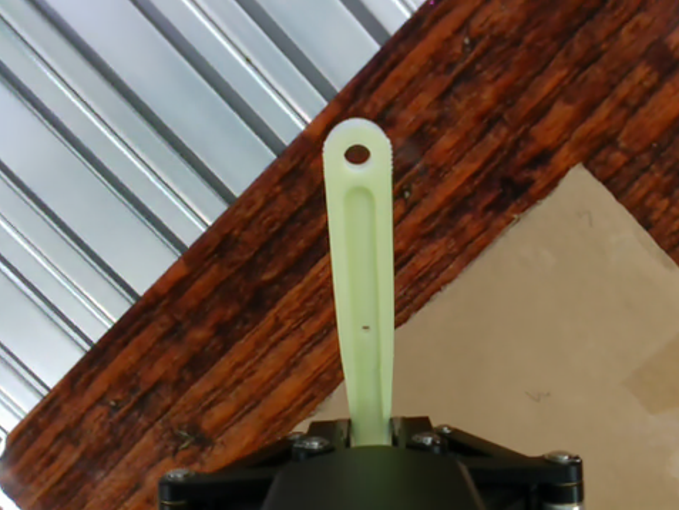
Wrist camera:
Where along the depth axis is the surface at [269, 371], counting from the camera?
The surface at [269, 371] sits about 37.6 cm away.
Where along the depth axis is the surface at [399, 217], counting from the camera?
The surface at [399, 217] sits about 35.4 cm away.
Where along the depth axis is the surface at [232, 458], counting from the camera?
The surface at [232, 458] sits about 38.8 cm away.
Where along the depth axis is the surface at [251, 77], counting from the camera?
The surface at [251, 77] sits about 34.8 cm away.
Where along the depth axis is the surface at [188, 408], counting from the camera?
The surface at [188, 408] sits about 38.4 cm away.
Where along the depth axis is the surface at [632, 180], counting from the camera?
The surface at [632, 180] sits about 34.2 cm away.
